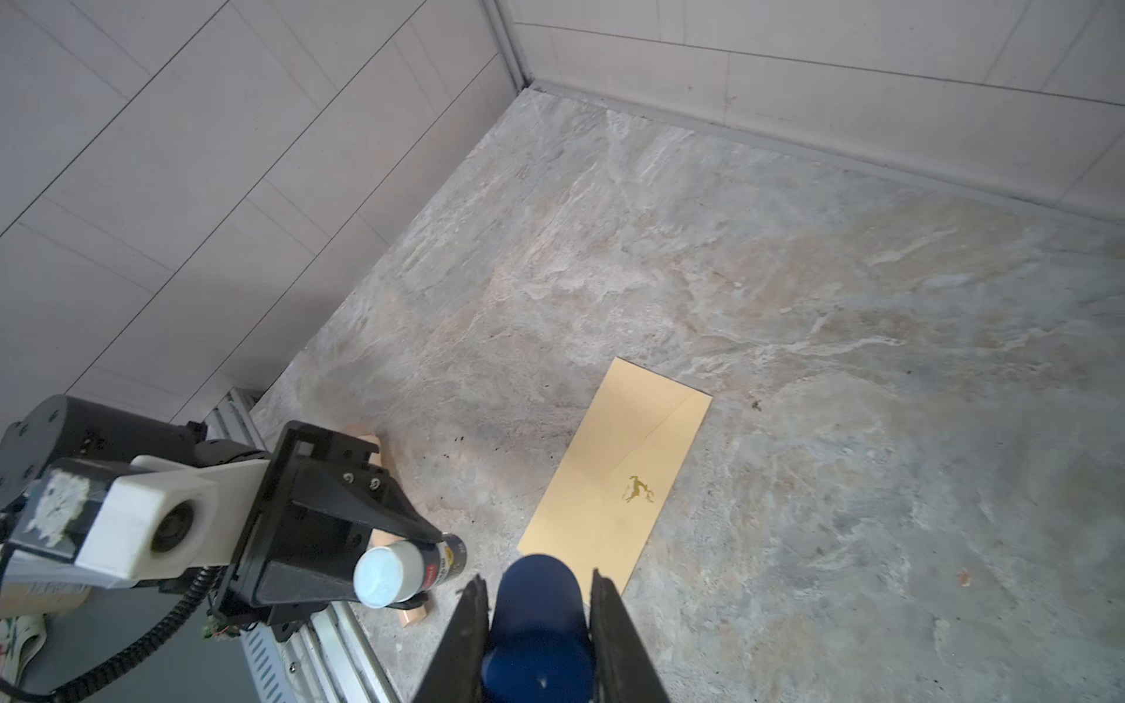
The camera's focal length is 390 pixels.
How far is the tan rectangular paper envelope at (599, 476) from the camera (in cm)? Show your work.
Actual size ≈ 10.9 cm
Edge pixels: (561, 459), (662, 505)
Size in pixels = √((662 - 561)² + (505 - 459)²) = 111 px
Distance = focal length × actual size / size in pixels = 390 × 10.9 / 111 = 38.3 cm
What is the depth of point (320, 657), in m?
0.439
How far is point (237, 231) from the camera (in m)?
0.578
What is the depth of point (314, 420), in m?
0.580
